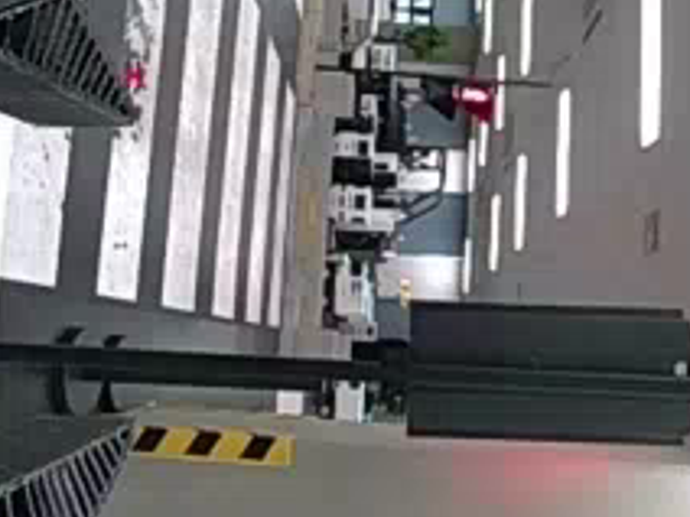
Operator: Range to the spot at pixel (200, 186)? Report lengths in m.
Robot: Approximately 3.950 meters.
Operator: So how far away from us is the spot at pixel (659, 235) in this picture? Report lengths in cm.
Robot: Approximately 425.0 centimeters.
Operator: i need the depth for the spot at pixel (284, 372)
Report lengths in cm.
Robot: Approximately 171.4 centimeters.
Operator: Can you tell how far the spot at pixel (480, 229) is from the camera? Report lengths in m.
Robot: Approximately 7.833 meters.
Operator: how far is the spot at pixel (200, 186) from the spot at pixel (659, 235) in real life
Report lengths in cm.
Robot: Approximately 275.0 centimeters.
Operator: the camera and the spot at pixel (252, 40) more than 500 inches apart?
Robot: No.
